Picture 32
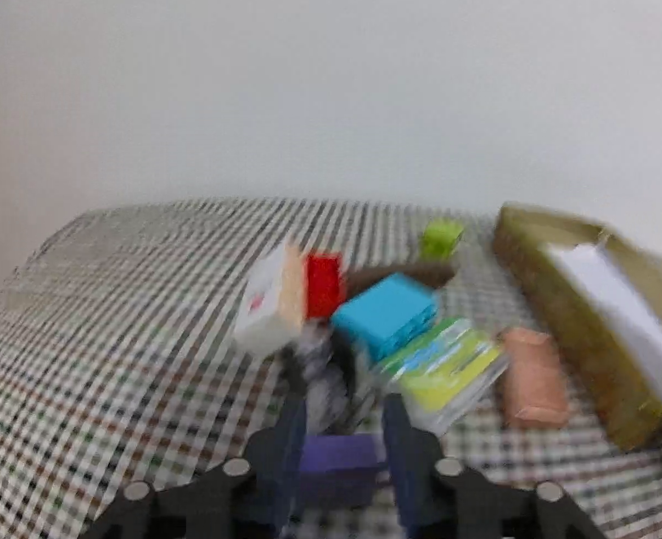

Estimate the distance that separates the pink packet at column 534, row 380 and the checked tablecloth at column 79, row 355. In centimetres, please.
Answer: 32.6 cm
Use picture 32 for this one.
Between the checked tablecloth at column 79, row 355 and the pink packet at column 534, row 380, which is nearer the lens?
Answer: The pink packet
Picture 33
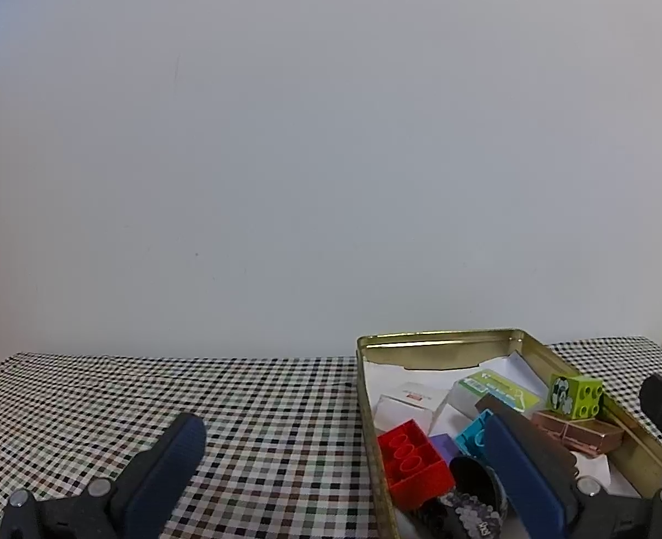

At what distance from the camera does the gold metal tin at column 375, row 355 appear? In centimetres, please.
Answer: 33.0 cm
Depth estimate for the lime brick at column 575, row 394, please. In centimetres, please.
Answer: 18.0 cm
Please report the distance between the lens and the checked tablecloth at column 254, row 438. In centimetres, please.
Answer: 25.1 cm
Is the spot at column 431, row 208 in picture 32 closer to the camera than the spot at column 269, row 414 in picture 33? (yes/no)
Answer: No
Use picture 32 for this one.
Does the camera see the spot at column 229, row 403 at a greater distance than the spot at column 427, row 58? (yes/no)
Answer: No
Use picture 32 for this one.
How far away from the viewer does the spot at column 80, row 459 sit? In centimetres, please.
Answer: 13.4 cm
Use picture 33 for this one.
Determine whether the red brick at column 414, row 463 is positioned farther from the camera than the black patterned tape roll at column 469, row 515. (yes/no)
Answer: Yes
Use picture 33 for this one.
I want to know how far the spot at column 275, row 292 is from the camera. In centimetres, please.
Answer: 40.1 cm
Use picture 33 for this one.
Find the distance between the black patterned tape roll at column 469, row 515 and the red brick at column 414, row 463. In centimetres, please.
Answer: 4.2 cm
